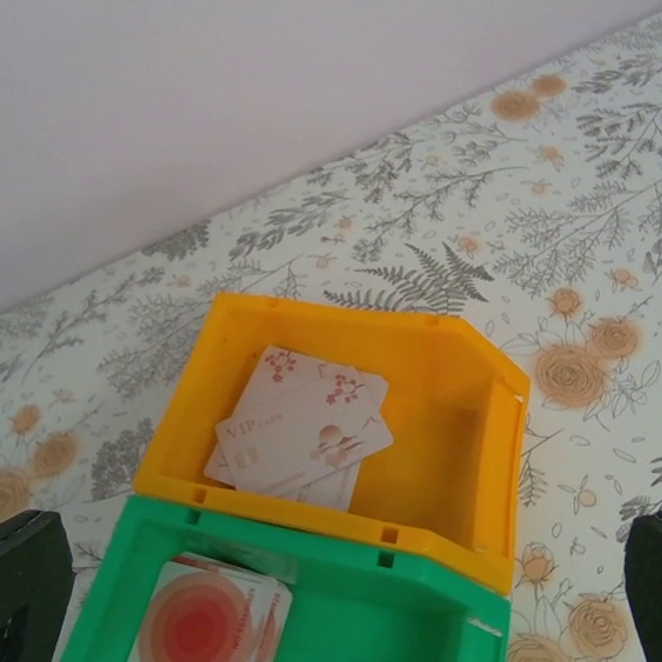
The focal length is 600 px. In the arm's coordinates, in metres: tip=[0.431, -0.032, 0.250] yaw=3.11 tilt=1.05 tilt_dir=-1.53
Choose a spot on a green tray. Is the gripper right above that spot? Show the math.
Green tray: at (385, 607)
Going straight down, the gripper lands: below the image
Gap right in the image ≈ -0.012 m
Gap up in the image ≈ 0.032 m
Image right, in the arm's axes = (cos(yaw), sin(yaw)) = (cos(3.11), sin(3.11)) = (-1.000, 0.032)
Image up, in the arm's axes = (-sin(yaw), cos(yaw)) = (-0.032, -1.000)
Move = gap right × image right + gap up × image up = -0.012 × (-1.000, 0.032) + 0.032 × (-0.032, -1.000) = (0.011, -0.032) m
New position = tip + move = (0.431, -0.032) + (0.011, -0.032) = (0.442, -0.064) m
Distance to move = √(0.011² + (-0.032)²) = 0.034 m
Lined up (within 0.02 m)? 0.034 ≥ 0.02, so no
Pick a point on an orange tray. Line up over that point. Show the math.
Orange tray: at (439, 483)
Going straight down, the gripper lands: below the image
Gap right in the image ≈ 0.021 m
Gap up in the image ≈ 0.097 m
Image right, in the arm's axes = (cos(yaw), sin(yaw)) = (cos(3.11), sin(3.11)) = (-1.000, 0.032)
Image up, in the arm's axes = (-sin(yaw), cos(yaw)) = (-0.032, -1.000)
Move = gap right × image right + gap up × image up = 0.021 × (-1.000, 0.032) + 0.097 × (-0.032, -1.000) = (-0.024, -0.096) m
New position = tip + move = (0.431, -0.032) + (-0.024, -0.096) = (0.407, -0.128) m
Distance to move = √((-0.024)² + (-0.096)²) = 0.099 m
Lined up already (within 0.02 m)? 0.099 ≥ 0.02, so no
